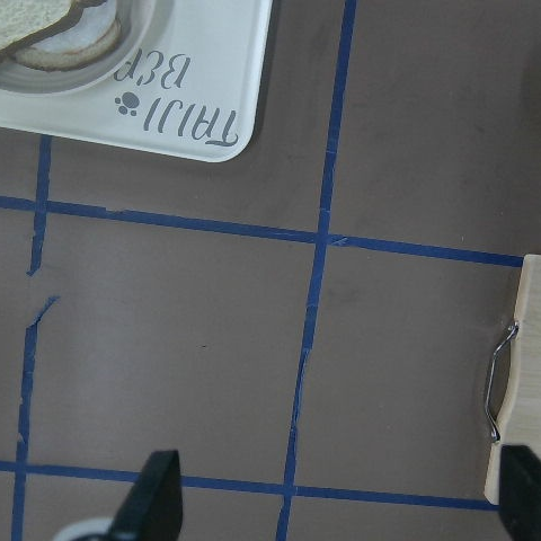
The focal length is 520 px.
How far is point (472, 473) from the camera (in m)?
0.50
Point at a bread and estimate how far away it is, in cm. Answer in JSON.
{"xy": [76, 47], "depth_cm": 42.6}
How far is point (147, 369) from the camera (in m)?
0.47
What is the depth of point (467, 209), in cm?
47.6
